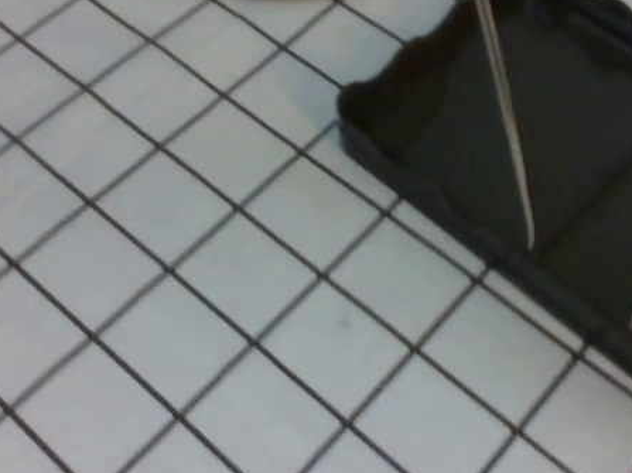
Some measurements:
I'd like the distance from the camera to the spot at pixel [45, 33]. (Unit: inches) Tell me briefly.
Answer: Roughly 16.8 inches.
What's the depth of the tray at [468, 133] in this frame? (Unit: inches) Tell me briefly.
Answer: I'd say 15.2 inches.
The spot at pixel [61, 188]: less than 37 inches from camera? (Y/N)
Answer: Y
I'd like to know which is nearer the camera: the spot at pixel [19, 123] or the spot at pixel [521, 442]. Tell me briefly.
Answer: The spot at pixel [521, 442] is in front.
